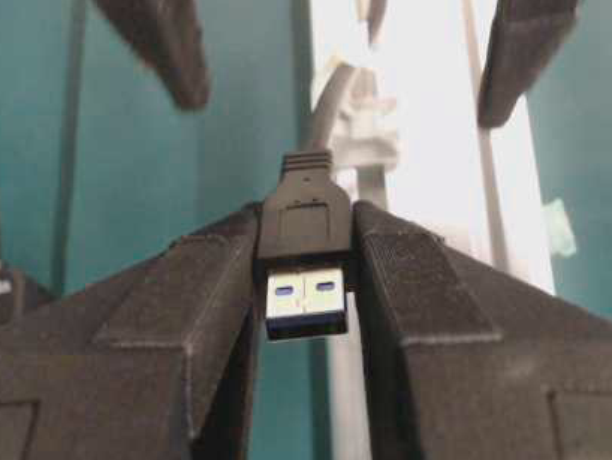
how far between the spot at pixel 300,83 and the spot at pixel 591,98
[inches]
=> 3.6 inches
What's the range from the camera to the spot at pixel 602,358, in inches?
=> 3.3 inches
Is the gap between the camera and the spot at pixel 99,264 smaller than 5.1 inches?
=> no
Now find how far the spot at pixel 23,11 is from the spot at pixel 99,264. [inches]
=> 4.1 inches
